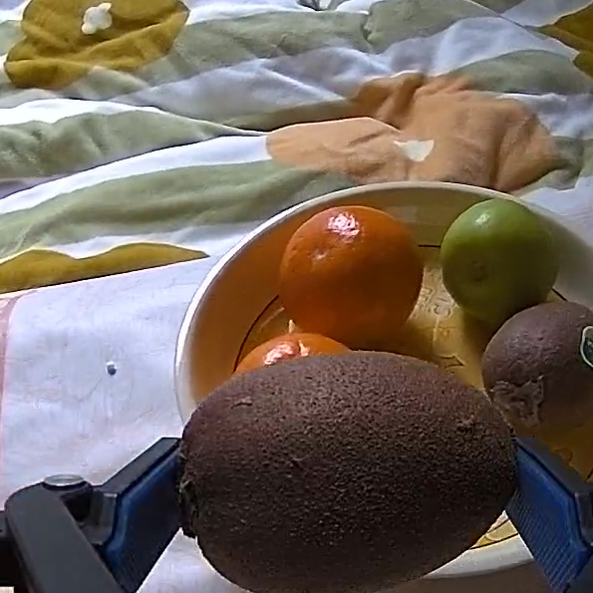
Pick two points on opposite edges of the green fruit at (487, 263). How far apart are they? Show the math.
Real size ≈ 5.0 cm
Endpoints: (446, 286), (548, 231)
Apparent size = sqrt((548 - 446)^2 + (286 - 231)^2) = 116 px
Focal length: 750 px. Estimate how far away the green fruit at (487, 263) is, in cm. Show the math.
Distance = focal length * real size / apparent size = 750 * 5.0 / 116 = 32.3 cm
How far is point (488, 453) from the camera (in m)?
0.126
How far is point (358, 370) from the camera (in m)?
0.130
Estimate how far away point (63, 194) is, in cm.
70.2
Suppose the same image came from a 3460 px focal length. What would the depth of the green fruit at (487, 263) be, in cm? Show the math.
Distance = focal length * real size / apparent size = 3460 * 5.0 / 116 = 149.1 cm
